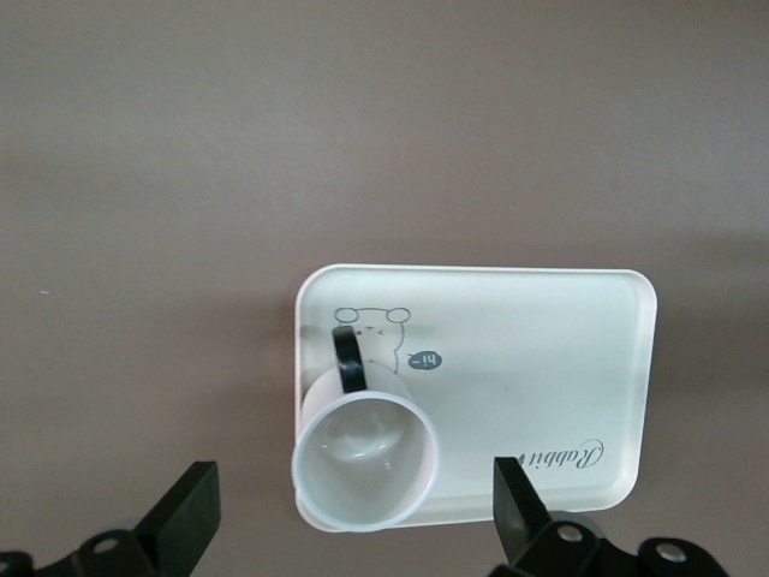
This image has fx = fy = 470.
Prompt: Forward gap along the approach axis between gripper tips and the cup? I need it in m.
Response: about 0.195 m

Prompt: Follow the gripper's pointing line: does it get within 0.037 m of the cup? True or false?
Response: false

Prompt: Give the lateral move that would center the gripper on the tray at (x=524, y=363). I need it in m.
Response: right: 0.126 m

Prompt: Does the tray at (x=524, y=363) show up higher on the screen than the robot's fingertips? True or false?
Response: true

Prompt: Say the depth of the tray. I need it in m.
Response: about 0.398 m

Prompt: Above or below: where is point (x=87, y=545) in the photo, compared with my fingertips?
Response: below

